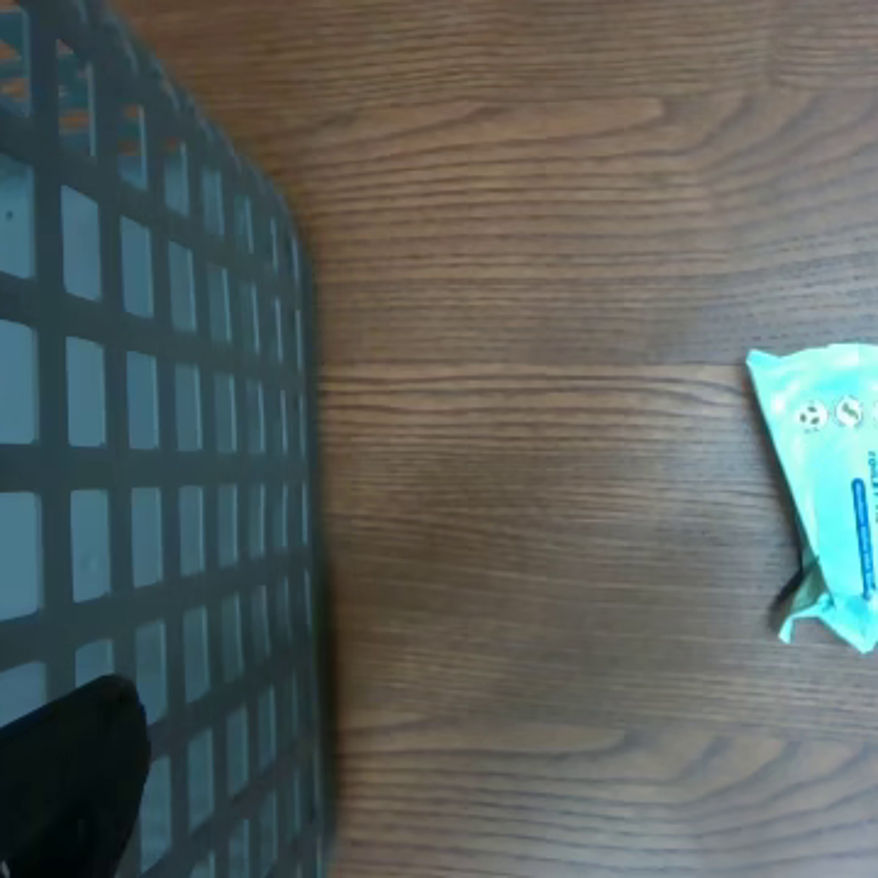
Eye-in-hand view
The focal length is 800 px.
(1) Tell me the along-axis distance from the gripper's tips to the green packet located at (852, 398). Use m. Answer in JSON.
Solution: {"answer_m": 0.220}
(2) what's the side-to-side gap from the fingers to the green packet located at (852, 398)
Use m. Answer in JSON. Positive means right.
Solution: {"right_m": 0.121}
